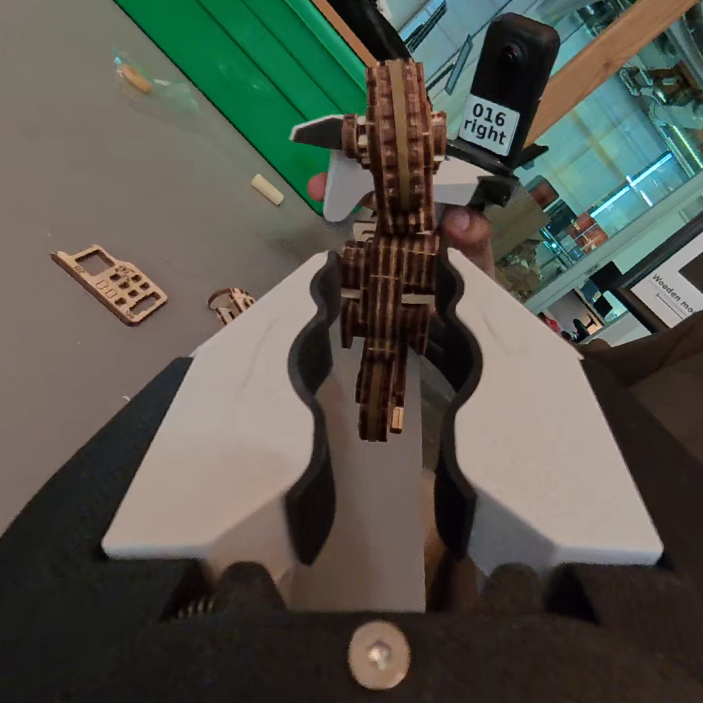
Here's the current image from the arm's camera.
**What's nearer the camera in this picture, the spot at pixel column 21, row 128 or the spot at pixel column 415, row 228?**
the spot at pixel column 415, row 228

**What's nearer the camera in this picture, the spot at pixel column 291, row 602 or the spot at pixel column 375, row 505?**
the spot at pixel column 291, row 602

**What's nearer the camera in this picture, the spot at pixel column 691, row 583 or the spot at pixel column 159, row 419?**
the spot at pixel column 691, row 583

**Find the real distance, not the image one, between the spot at pixel column 291, row 602 and the spot at pixel column 159, row 419.**
approx. 127 mm

**Depth of the spot at pixel column 178, row 568 from the viewer?**
approx. 66 mm

